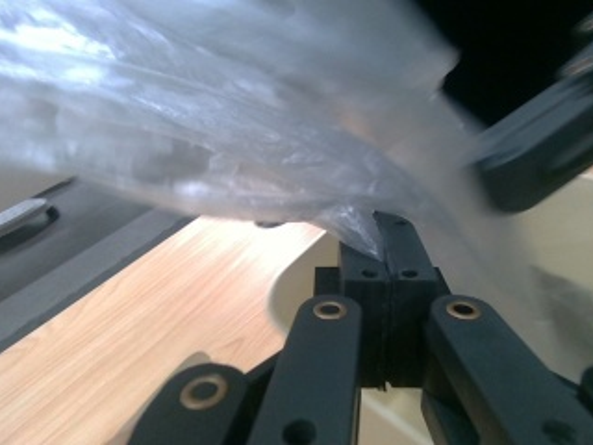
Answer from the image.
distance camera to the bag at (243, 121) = 4.2 in
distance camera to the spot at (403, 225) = 4.3 in
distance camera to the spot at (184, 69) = 4.2 in
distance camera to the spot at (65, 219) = 69.7 in
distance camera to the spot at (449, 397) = 2.6 in
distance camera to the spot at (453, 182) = 4.8 in
